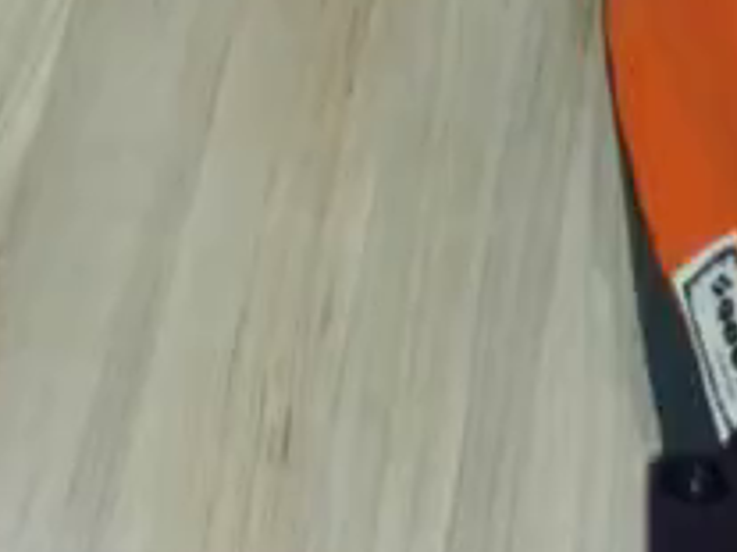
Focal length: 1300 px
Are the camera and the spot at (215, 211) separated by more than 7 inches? yes
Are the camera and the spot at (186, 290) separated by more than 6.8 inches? yes
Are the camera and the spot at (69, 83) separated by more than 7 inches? yes
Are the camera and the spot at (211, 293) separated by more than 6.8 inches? yes
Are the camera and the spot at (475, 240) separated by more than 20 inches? no
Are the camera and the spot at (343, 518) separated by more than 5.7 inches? yes
